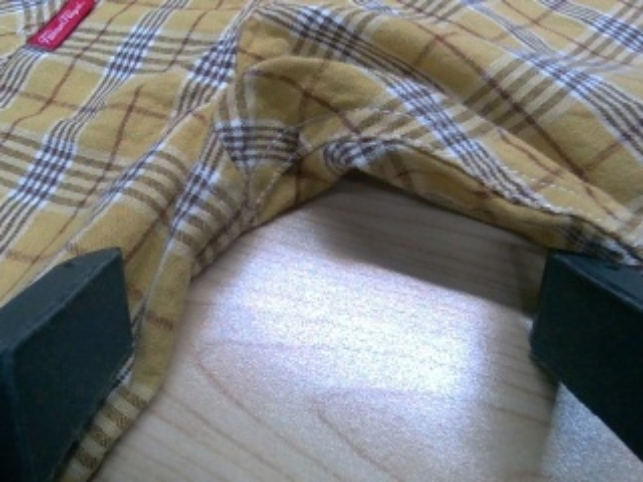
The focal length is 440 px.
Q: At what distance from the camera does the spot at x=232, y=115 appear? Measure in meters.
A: 0.101 meters
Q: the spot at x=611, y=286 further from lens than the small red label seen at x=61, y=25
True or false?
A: False
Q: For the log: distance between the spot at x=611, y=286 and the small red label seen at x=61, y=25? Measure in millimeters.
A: 164 millimeters
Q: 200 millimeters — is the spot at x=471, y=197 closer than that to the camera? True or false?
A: True
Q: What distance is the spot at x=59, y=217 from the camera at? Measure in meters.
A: 0.111 meters
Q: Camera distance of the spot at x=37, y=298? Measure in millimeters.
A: 62 millimeters
